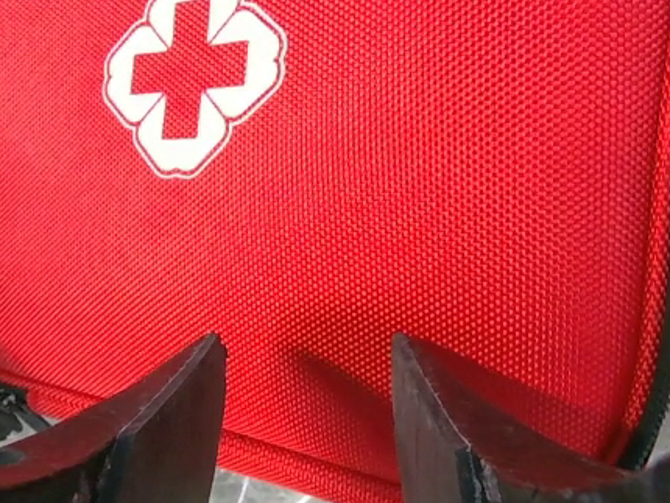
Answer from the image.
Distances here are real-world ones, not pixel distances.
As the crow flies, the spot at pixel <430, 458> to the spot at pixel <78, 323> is 14.1 centimeters.
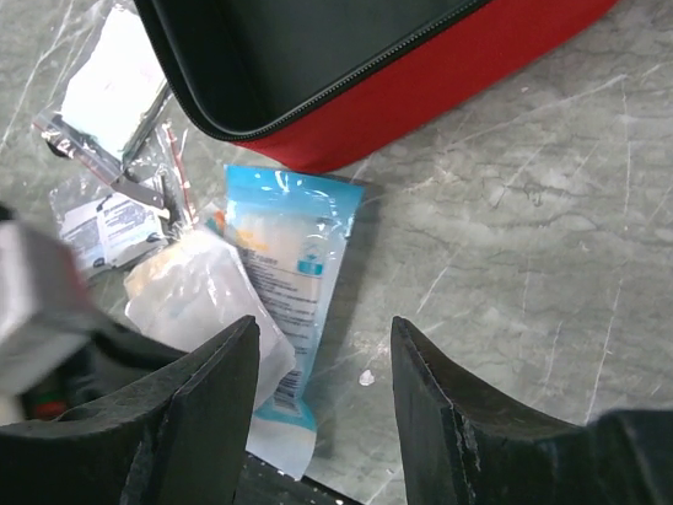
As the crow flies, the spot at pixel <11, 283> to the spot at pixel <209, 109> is 13.2 centimeters.
